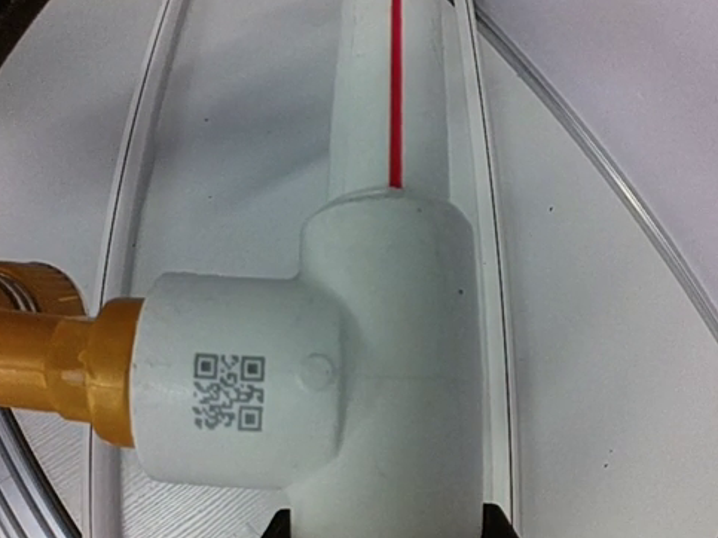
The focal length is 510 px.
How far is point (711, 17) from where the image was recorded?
38.6 cm

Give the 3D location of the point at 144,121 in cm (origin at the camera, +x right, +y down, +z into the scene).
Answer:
(-23.6, -16.1, 51.5)

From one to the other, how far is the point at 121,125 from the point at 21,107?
0.488 feet

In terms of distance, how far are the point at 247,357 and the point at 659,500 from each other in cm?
59.3

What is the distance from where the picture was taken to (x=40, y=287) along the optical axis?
0.388 feet

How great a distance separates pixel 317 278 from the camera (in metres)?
0.083

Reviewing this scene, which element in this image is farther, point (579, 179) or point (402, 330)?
point (579, 179)

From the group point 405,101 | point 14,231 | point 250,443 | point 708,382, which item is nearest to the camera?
point 250,443

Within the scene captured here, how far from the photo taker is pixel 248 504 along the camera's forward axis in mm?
430

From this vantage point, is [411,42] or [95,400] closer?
[95,400]

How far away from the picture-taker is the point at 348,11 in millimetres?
108

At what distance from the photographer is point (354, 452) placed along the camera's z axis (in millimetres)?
72

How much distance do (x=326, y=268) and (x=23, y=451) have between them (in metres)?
0.492

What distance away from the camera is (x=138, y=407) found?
6.9 centimetres

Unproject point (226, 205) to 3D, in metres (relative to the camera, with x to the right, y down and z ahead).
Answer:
(-0.135, -0.064, 0.510)

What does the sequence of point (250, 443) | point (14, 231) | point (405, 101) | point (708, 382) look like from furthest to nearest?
1. point (708, 382)
2. point (14, 231)
3. point (405, 101)
4. point (250, 443)

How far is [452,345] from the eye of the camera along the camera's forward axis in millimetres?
80

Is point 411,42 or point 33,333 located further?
point 411,42

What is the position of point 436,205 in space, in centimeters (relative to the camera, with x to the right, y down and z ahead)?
(1.3, -1.1, 8.7)

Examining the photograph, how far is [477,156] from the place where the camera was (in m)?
0.554

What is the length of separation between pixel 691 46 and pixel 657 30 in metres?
0.044

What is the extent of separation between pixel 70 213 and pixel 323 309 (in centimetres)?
51.1

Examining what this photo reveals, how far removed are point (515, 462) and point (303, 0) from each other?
603 millimetres
